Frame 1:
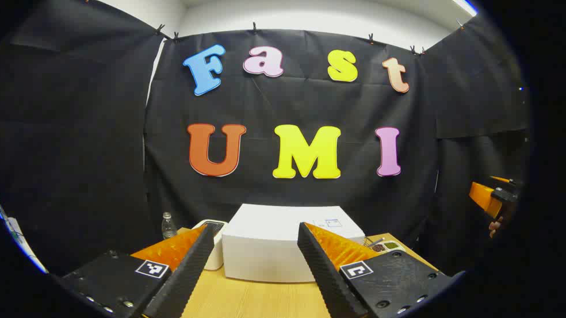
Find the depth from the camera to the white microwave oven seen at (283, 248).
about 0.415 m
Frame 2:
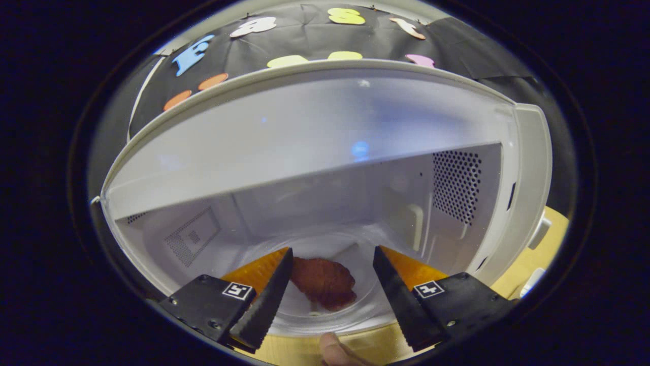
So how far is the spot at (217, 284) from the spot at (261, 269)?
about 0.042 m
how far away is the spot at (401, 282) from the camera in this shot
about 0.070 m
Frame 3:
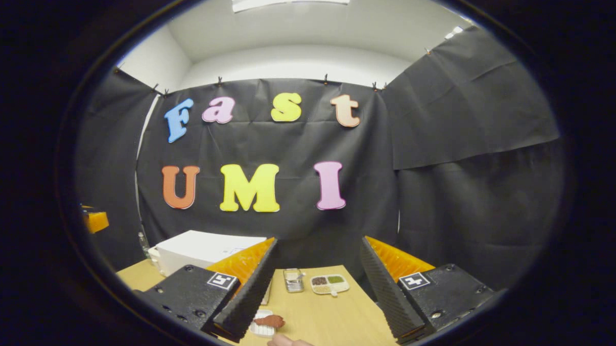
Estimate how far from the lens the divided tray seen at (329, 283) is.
about 0.569 m
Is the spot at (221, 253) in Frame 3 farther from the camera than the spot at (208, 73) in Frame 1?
no
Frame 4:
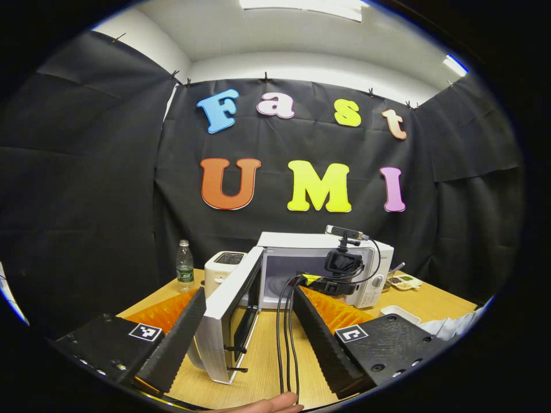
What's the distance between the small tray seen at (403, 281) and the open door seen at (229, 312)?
about 0.784 m
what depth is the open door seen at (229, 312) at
about 0.153 m
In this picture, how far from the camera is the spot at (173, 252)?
about 0.796 m
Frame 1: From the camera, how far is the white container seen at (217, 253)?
about 0.476 m
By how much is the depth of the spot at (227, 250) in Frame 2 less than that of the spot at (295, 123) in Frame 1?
0.638 m
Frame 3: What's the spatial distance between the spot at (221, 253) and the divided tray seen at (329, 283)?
about 0.487 m
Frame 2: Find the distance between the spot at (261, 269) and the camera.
about 0.095 m
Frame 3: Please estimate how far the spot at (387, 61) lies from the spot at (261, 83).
about 1.214 m
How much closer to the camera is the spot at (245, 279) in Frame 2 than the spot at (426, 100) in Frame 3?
0.542 m
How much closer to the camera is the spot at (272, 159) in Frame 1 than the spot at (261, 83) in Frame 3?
0.146 m
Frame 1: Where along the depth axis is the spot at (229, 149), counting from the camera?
about 0.841 m
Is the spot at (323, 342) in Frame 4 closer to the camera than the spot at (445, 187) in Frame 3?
yes
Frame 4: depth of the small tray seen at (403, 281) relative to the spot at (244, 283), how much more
about 0.361 m
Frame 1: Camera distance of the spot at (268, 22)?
about 0.876 m
